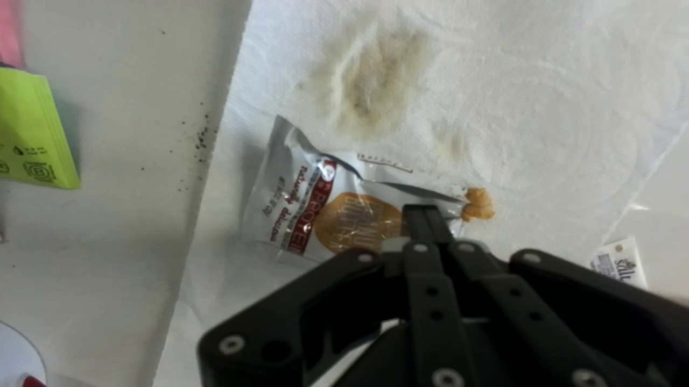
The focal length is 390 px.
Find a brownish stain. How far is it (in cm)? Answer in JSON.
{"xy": [379, 74], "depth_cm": 16.7}
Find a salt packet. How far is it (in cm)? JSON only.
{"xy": [621, 264], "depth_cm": 18.7}
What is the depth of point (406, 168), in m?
0.173
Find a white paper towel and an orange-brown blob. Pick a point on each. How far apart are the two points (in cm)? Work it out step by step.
White paper towel: at (543, 101), depth ≈ 16.7 cm
Orange-brown blob: at (478, 203), depth ≈ 17.8 cm
Offset across the image ≈ 5.0 cm
Depth offset = 17.8 - 16.7 = 1.1 cm
Distance = √(offset across the image² + depth offset²) = √(5.0² + 1.1²) = 5.1 cm
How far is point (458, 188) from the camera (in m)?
0.178
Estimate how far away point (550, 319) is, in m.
0.087
